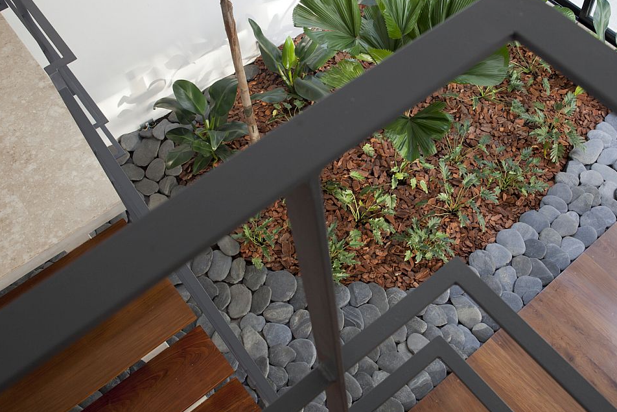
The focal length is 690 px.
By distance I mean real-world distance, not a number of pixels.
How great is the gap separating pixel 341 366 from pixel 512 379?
6.81ft

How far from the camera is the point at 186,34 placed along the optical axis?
3.47m

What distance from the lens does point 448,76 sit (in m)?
0.42

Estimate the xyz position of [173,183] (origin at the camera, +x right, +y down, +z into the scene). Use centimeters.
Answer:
(-65, -11, 340)

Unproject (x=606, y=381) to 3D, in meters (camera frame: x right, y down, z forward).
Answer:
(1.20, 0.71, 2.70)

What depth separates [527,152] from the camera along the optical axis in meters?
3.36

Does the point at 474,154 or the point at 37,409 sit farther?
the point at 474,154

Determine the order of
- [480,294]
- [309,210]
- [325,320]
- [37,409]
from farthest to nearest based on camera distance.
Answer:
[37,409] > [480,294] > [325,320] > [309,210]

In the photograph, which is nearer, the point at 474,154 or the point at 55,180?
the point at 55,180

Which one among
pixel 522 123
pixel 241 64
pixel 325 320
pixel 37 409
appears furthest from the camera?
pixel 522 123

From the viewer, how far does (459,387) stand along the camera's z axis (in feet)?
8.94

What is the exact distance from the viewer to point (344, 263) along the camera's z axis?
311cm

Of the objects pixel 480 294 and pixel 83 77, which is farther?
pixel 83 77

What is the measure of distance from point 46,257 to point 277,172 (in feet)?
6.09

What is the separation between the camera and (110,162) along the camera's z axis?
205 centimetres

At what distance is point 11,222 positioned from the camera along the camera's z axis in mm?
2102

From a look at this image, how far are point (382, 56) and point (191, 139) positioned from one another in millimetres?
1000

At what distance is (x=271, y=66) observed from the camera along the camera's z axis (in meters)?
3.56

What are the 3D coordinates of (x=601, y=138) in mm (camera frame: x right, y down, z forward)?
(1524, -350, 3443)

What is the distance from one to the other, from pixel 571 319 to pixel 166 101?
213cm

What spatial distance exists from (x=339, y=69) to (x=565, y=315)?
1477mm

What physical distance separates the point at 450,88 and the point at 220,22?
1255 millimetres

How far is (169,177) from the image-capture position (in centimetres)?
344
